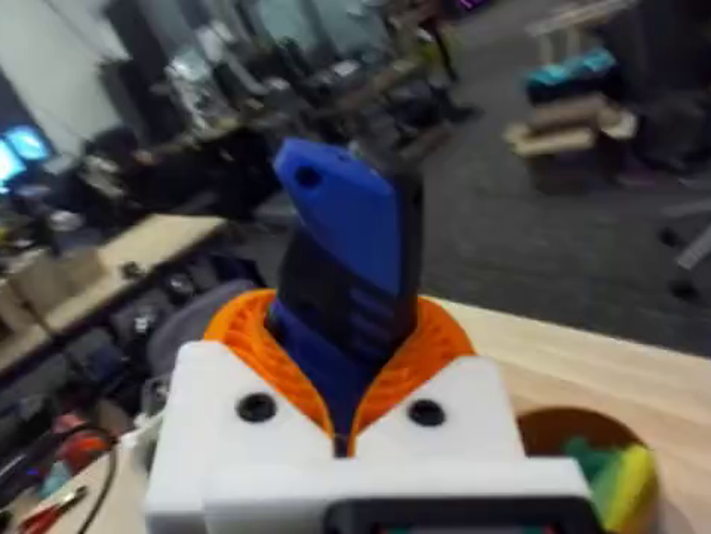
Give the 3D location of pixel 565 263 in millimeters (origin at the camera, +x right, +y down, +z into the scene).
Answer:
(969, -18, 2564)

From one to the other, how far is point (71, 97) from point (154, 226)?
13.042 feet

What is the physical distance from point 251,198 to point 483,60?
3.973 metres

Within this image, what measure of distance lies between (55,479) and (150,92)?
18.775 feet

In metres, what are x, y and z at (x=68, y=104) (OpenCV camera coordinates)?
(-2.972, -1.685, 5.459)

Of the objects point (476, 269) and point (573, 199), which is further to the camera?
point (573, 199)

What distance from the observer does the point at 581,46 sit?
3.590 m

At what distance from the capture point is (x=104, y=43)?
554.0 centimetres

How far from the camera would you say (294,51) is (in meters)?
4.202

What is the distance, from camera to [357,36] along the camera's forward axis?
4.824 metres

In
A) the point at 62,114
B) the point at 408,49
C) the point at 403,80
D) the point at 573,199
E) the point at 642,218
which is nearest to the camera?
the point at 642,218

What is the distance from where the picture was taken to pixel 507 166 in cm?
381.6

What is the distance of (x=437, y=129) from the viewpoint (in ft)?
15.687

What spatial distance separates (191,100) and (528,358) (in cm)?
460.2

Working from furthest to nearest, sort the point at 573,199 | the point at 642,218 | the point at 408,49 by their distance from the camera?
the point at 408,49
the point at 573,199
the point at 642,218

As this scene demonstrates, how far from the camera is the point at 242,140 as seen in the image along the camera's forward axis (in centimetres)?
419.2

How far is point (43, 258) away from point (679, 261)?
2456mm

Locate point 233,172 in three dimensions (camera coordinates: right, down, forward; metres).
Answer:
(-0.974, -0.750, 4.262)

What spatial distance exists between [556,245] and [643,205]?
46.6cm

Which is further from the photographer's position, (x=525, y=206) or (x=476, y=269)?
(x=525, y=206)

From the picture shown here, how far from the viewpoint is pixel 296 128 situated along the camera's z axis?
3.672 meters

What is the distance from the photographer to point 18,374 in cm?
173.5

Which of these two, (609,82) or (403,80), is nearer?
(609,82)
